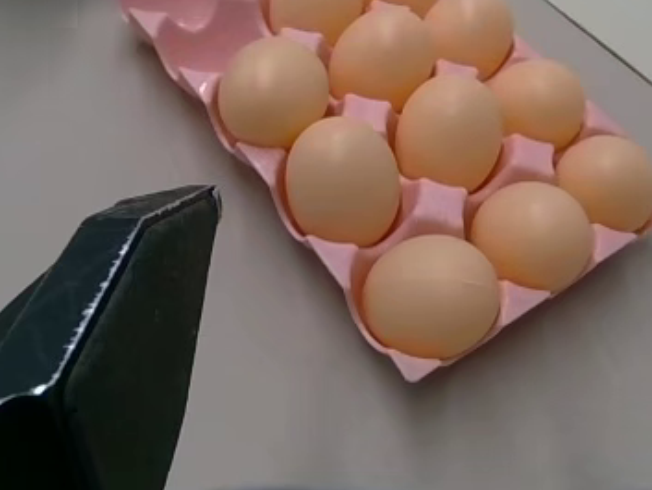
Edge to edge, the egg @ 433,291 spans 4.1cm.
